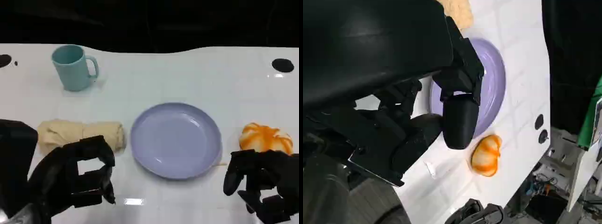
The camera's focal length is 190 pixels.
Input: depth check: the surface at column 485, row 50 beyond the plate located at column 494, row 88? (yes/no)
Output: No
Input: Measure the straight-line distance from the surface at column 481, row 184 to the plate located at column 494, row 88. (Unit: m) Number only.
Output: 0.267
Input: How far away from the viewer does the surface at column 481, row 184 sit (m)? Number only.
Output: 0.510
Input: Is the camera closer to the surface at column 437, row 213 than to the surface at column 554, row 116? (yes/no)
Output: Yes
Input: At what distance from the camera does the surface at column 426, row 182 appear (m)? Number only.
Output: 0.372
